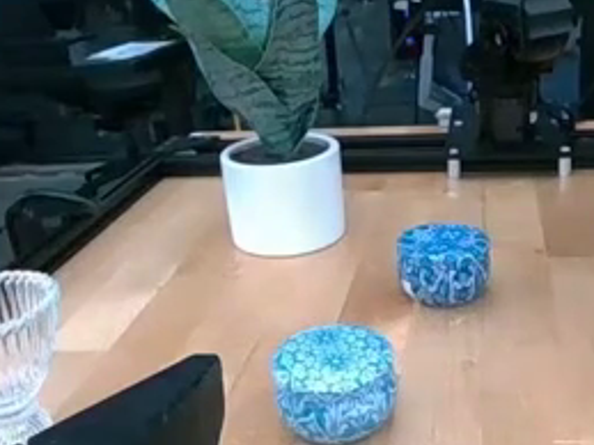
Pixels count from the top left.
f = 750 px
Input: what depth is the surface at column 565, row 134 at
Give it in centimetres. Number only.
Output: 72.5
Input: Is the surface at column 251, row 106 nearer to the point the photo was taken from than the surface at column 588, row 322? Write 1 for yes and 0 for no.
Output: 0
Input: What distance is there between the surface at column 565, row 134 and the surface at column 202, row 384? Give it in centimetres. Number only.
Output: 69.6
Input: For this image, determine the depth of the surface at column 299, row 301. Give it in centimetres. Number only.
Output: 51.9
